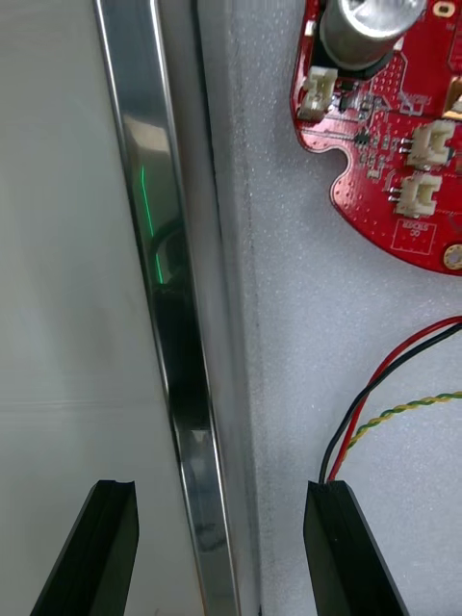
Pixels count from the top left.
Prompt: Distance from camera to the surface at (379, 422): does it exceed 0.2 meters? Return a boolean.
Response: False

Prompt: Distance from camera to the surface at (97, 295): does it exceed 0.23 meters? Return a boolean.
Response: False

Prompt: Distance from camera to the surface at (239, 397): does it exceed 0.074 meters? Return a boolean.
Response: True

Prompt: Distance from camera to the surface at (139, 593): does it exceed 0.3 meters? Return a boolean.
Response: False

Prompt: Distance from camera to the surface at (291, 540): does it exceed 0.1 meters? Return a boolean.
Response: True

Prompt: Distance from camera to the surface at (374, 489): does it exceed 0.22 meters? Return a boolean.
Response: False

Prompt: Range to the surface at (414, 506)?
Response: 0.137 meters.

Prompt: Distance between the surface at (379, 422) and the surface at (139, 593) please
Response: 0.140 meters.

